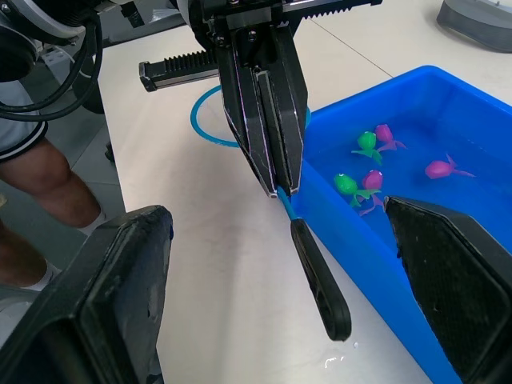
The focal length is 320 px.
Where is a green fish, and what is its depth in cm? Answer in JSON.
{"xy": [346, 184], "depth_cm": 28.6}
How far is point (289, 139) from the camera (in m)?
0.126
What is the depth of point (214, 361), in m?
0.233
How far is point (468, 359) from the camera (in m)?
0.064
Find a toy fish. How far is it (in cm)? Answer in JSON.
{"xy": [366, 142], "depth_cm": 30.8}
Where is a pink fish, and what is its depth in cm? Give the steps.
Position in the image: (382, 132)
Edges: (389, 127), (391, 150)
Size in the image = √((391 - 389)² + (150 - 127)²) = 23 px
Actual size ≈ 2.3 cm
Depth = focal length × actual size / size in the image = 320 × 2.3 / 23 = 32.0 cm
